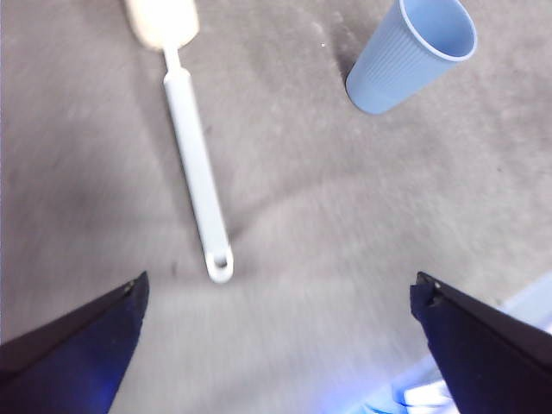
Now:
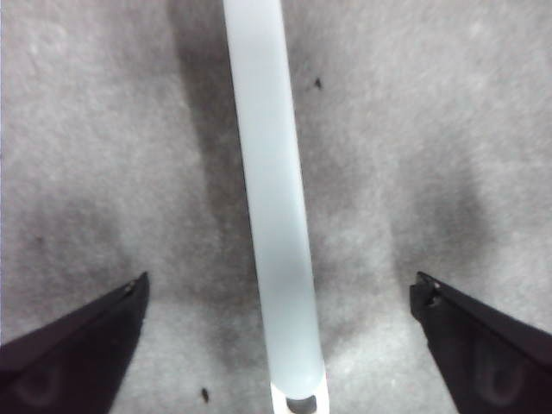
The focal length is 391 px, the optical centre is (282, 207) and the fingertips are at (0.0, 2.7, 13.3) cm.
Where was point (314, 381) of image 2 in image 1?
[224, 247]
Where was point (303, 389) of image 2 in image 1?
[221, 249]
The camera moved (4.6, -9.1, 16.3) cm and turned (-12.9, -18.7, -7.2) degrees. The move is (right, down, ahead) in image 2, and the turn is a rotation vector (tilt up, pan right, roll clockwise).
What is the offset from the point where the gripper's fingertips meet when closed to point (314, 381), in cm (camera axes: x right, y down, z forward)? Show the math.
Match in image 1: (224, 247)
Lens distortion: small
With the camera's turn undone = (224, 247) rotated by (12.9, 18.7, 7.2) degrees = (354, 159)
Parallax in y = 159 − 381 = -222 px
Pixels from centre = 159 − 207 = -48 px
Depth = (focal length × move down − pixels from centre × move ahead) ÷ parallax = (391 × (-9.1) − (-48) × 16.3) ÷ (-222) = (-3558.1 − (-782.4)) ÷ (-222) = -2775.7 ÷ (-222) = 12.5 cm
Right of the camera = (x − centre x) × depth ÷ focal length = (314 − 282) × 12.5 ÷ 391 = 1.0 cm
Down from the camera = (y − centre y) × depth ÷ focal length = (381 − 207) × 12.5 ÷ 391 = 5.6 cm
From the fingertips = (right, down, depth) − fingertips = (1.0, 5.6, 12.5) − (0.0, 2.7, 13.3) = (1.0, 2.9, -0.8) cm
Between the fingers? no
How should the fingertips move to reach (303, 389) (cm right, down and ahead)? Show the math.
Match in image 1: (221, 249)
Lens distortion: small
With the camera's turn undone = (221, 249) rotated by (12.9, 18.7, 7.2) degrees = (351, 160)
Parallax in y = 160 − 389 = -229 px
Pixels from centre = 160 − 207 = -47 px
Depth = (focal length × move down − pixels from centre × move ahead) ÷ parallax = (391 × (-9.1) − (-47) × 16.3) ÷ (-229) = (-3558.1 − (-766.1)) ÷ (-229) = -2792 ÷ (-229) = 12.2 cm
Right of the camera = (x − centre x) × depth ÷ focal length = (303 − 282) × 12.2 ÷ 391 = 0.7 cm
Down from the camera = (y − centre y) × depth ÷ focal length = (389 − 207) × 12.2 ÷ 391 = 5.7 cm
From the fingertips = (right, down, depth) − fingertips = (0.7, 5.7, 12.2) − (0.0, 2.7, 13.3) = (0.7, 3.0, -1.1) cm
Between the fingers? no
